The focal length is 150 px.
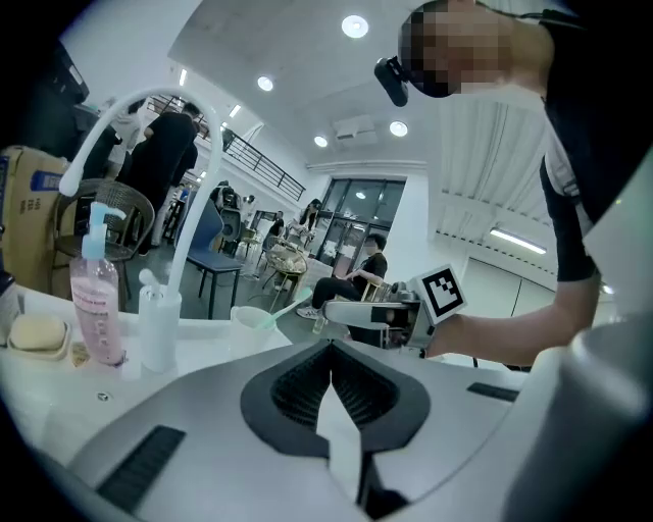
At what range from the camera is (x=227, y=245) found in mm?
3076

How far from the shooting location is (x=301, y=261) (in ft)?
5.31

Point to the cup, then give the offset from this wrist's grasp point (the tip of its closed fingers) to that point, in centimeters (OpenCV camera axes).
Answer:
[249, 316], offset (-15.4, 5.2, 15.4)

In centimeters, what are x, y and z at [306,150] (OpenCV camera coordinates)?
(-90.6, -487.8, 590.4)

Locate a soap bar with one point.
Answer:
(38, 333)

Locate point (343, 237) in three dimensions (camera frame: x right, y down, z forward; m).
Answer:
(0.601, -0.897, 5.689)

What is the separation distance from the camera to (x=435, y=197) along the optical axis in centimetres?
212.0

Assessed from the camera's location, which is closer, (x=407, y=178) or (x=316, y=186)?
(x=407, y=178)

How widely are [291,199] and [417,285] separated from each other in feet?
22.89

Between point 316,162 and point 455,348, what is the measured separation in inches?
299.67

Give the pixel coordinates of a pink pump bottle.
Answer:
[96, 297]

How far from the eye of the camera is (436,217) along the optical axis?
265.5cm

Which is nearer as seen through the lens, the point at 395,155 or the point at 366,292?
the point at 366,292

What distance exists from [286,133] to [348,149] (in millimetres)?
2622

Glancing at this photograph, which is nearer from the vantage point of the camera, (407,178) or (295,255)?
(295,255)

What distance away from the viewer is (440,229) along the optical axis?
3.45 meters

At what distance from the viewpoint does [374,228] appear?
16.589 ft

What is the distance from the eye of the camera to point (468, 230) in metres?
2.76

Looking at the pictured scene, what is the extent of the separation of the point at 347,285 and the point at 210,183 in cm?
154.5

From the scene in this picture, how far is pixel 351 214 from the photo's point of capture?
5.67 m
